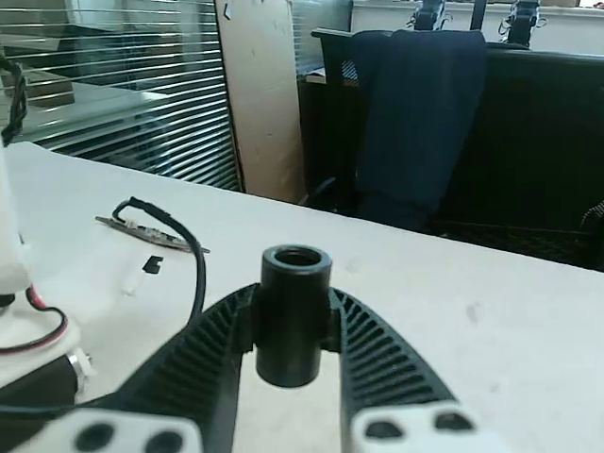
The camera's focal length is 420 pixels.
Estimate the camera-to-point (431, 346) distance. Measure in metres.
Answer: 0.298 metres or so.
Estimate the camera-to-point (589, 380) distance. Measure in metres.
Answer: 0.276 metres or so.
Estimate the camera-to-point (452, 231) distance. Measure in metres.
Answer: 0.777 metres or so.
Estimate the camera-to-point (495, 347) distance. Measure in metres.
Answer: 0.299 metres or so.
